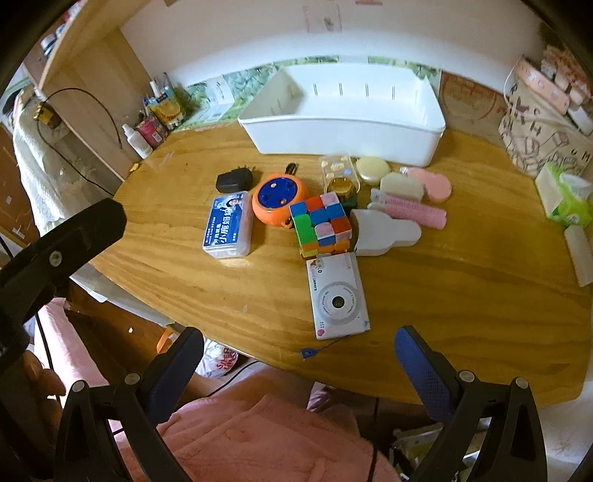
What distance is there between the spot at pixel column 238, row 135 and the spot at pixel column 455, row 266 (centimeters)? 48.9 cm.
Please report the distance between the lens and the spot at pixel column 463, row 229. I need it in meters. 0.294 m.
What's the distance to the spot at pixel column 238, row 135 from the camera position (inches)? 17.4 in.
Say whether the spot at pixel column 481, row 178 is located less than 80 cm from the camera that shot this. Yes.
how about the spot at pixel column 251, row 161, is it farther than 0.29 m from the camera Yes.
